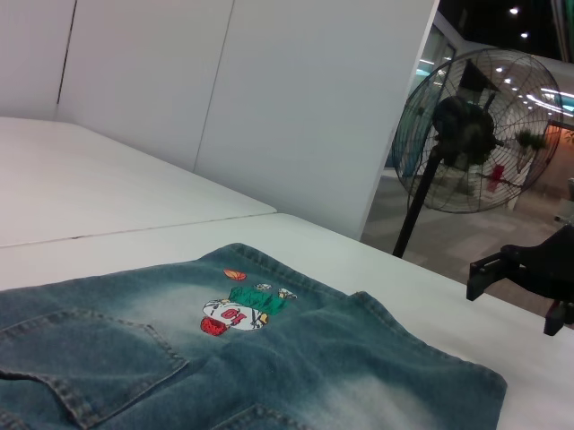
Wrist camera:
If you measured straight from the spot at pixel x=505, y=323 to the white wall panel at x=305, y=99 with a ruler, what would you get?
roughly 52.7 cm

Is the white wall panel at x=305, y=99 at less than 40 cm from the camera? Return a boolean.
false

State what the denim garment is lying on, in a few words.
On a white surface

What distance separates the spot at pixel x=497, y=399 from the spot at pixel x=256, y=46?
roughly 78.5 cm

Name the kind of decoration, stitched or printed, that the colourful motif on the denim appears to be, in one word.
Embroidery

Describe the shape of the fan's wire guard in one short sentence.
The fan's wire guard is round.

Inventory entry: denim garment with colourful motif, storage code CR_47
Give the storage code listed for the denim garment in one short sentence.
The storage code for the denim garment is CR_47.

